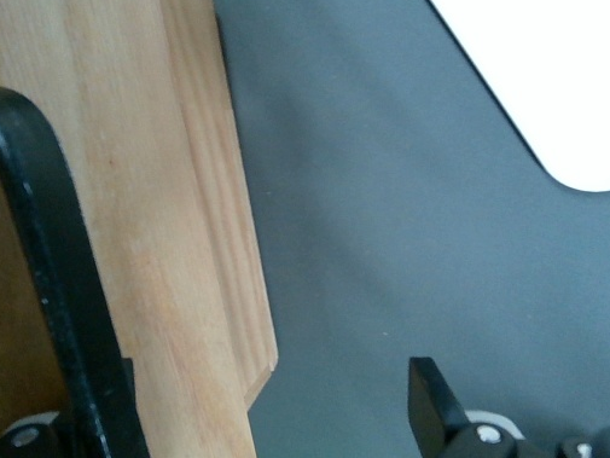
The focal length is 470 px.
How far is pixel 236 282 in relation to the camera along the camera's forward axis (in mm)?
375

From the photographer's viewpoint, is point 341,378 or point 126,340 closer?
point 126,340

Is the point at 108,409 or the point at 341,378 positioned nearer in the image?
the point at 108,409

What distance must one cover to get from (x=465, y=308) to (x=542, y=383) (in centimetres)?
8.4

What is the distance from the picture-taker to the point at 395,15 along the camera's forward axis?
0.314 meters

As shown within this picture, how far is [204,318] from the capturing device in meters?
0.207

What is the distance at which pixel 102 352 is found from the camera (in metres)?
0.106

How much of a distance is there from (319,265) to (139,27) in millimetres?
266

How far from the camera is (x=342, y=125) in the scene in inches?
13.95

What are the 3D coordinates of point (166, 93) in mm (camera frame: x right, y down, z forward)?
(-57, -56, 189)

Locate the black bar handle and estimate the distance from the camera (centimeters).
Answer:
[48,280], 9.5 centimeters

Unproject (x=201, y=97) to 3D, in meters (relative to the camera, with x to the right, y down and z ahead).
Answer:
(-0.076, -0.097, 0.335)

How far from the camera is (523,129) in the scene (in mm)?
309

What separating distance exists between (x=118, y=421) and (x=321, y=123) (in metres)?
0.287

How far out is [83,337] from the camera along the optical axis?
0.331ft

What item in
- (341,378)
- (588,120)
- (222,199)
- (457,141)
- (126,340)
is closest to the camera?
(126,340)

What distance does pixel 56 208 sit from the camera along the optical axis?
0.096 metres

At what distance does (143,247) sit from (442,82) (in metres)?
0.238
